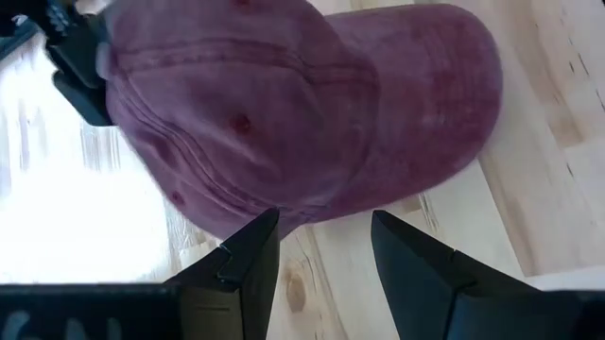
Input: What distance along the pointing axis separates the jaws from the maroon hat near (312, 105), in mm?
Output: 57
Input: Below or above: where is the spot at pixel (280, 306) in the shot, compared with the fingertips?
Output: below
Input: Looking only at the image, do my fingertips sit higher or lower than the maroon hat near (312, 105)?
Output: lower
